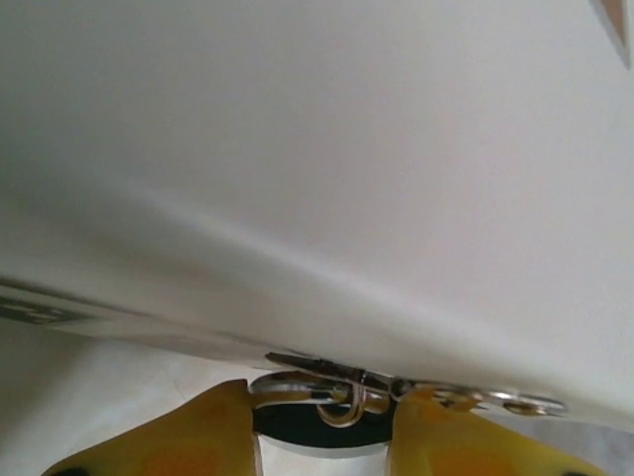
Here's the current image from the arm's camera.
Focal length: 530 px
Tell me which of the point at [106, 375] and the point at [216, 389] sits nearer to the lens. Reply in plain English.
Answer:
For the point at [106, 375] versus the point at [216, 389], closer to the camera is the point at [216, 389].
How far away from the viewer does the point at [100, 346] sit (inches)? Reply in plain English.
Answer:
The point at [100, 346] has a depth from the camera of 4.3 inches.
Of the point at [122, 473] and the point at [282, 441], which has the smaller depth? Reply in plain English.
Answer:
Comparing the point at [122, 473] with the point at [282, 441], the nearer to the camera is the point at [122, 473].
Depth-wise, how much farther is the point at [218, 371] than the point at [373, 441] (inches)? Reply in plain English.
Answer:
The offset in depth of the point at [218, 371] relative to the point at [373, 441] is 1.8 inches.
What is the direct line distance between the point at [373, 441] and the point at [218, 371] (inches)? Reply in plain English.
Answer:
Between the point at [373, 441] and the point at [218, 371], the distance is 2.2 inches.
